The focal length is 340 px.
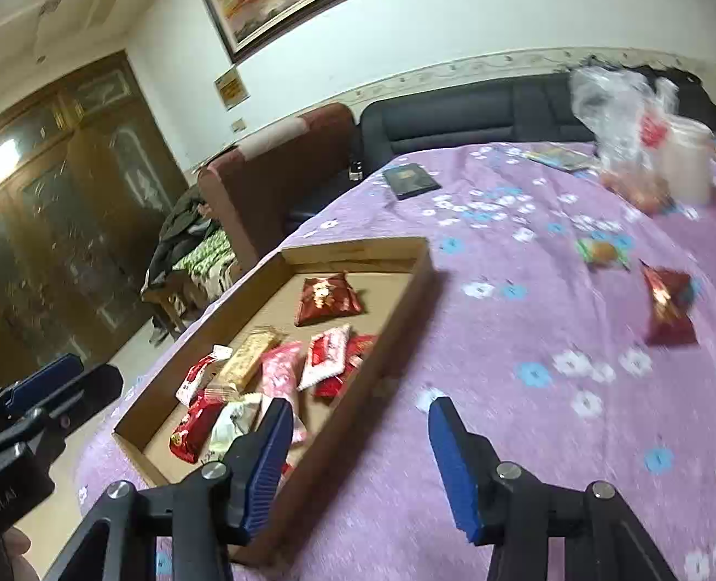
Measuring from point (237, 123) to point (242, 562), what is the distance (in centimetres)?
279.0

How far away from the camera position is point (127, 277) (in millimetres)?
2628

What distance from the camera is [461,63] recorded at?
1347 mm

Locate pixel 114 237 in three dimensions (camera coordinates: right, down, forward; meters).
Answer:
(-2.234, -0.540, 2.479)

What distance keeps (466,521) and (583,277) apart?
0.26 metres

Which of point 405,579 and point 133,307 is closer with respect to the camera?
point 405,579

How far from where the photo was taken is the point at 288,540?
0.515ft

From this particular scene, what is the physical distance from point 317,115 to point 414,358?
172.9cm

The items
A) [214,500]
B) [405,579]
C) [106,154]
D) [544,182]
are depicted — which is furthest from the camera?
[106,154]

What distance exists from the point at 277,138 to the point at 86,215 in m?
2.17

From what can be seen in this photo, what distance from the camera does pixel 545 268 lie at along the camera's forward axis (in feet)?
0.91

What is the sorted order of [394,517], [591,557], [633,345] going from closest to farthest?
[591,557]
[394,517]
[633,345]

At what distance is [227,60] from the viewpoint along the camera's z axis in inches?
75.86

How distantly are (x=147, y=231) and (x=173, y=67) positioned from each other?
5.196 feet

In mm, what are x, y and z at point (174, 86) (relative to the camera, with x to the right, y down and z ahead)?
(-1650, -1902, 2301)

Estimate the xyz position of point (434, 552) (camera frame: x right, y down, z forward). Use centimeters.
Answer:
(4.0, 13.3, 13.0)

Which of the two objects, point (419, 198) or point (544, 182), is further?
point (419, 198)

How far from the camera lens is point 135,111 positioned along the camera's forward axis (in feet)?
7.85

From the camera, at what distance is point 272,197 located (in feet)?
4.76

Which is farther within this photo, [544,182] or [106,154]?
[106,154]

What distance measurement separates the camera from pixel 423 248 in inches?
12.59

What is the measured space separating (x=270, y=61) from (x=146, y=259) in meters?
2.13

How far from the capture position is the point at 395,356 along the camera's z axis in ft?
0.85
